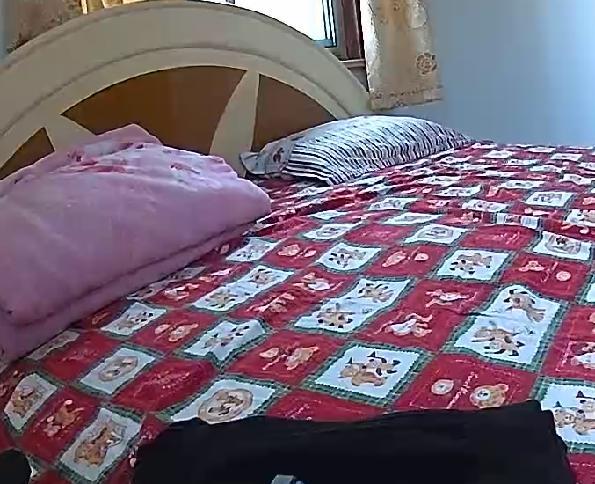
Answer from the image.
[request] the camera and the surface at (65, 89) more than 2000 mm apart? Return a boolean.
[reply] False
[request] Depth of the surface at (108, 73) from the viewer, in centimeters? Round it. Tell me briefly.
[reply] The surface at (108, 73) has a depth from the camera of 119 cm.
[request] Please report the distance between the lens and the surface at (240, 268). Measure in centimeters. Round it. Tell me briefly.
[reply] From where the picture was taken, the surface at (240, 268) is about 83 cm away.
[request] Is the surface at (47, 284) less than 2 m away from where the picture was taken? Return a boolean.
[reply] True
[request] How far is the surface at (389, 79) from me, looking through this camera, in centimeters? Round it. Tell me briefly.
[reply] Measured from the camera, the surface at (389, 79) is 194 cm away.
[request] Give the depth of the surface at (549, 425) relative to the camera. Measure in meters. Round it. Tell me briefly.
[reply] The camera sees the surface at (549, 425) at a depth of 0.29 m.
